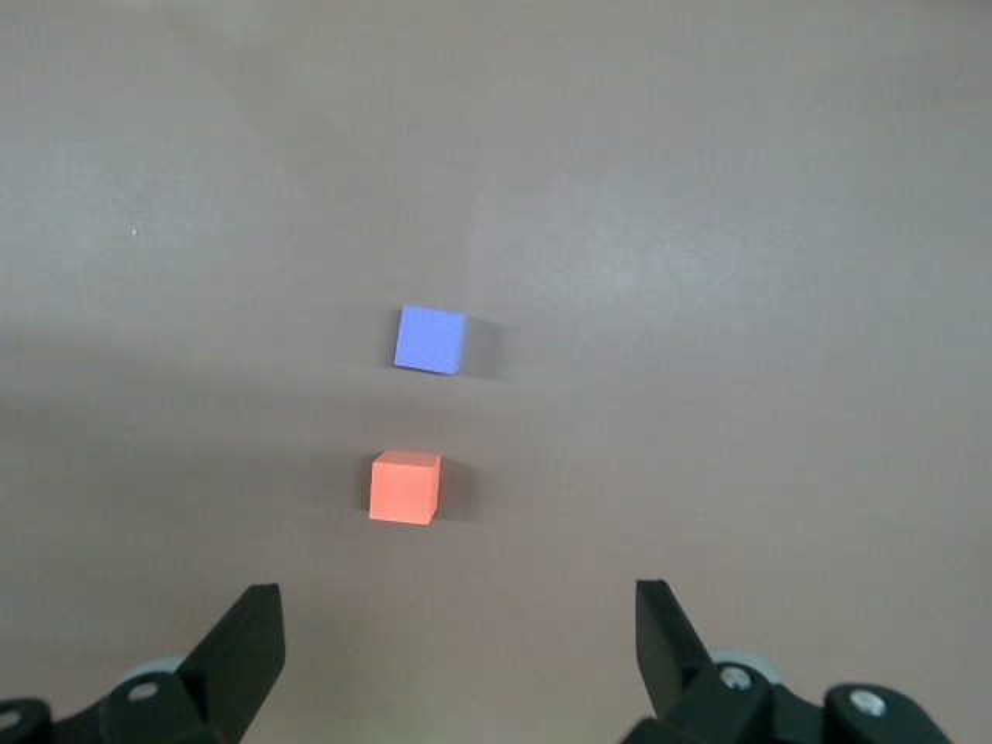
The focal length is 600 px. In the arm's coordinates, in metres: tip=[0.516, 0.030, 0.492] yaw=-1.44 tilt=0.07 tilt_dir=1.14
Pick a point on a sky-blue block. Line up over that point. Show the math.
Sky-blue block: pixel (431, 334)
Going straight down, the gripper lands at: (514, 393)
Gap right in the picture: about -0.080 m
Gap up in the picture: about 0.067 m
Picture right, in the arm's axes = (cos(yaw), sin(yaw)) = (cos(-1.44), sin(-1.44)) = (0.130, -0.991)
Picture up, in the arm's axes = (-sin(yaw), cos(yaw)) = (0.991, 0.130)
Move = gap right * picture right + gap up * picture up = -0.080 * (0.130, -0.991) + 0.067 * (0.991, 0.130) = (0.056, 0.088) m
Target = tip + move = (0.516, 0.030) + (0.056, 0.088) = (0.572, 0.118) m
Length of the move = sqrt(0.056^2 + 0.088^2) = 0.104 m
Lined up before the move (within 0.02 m)? 0.104 >= 0.02, so no
